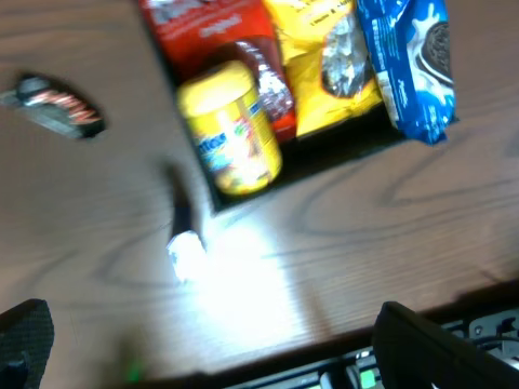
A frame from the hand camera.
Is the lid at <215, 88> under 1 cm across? No.
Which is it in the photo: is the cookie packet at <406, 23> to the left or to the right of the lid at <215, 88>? Right.
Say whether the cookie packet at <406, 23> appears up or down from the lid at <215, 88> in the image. Up.
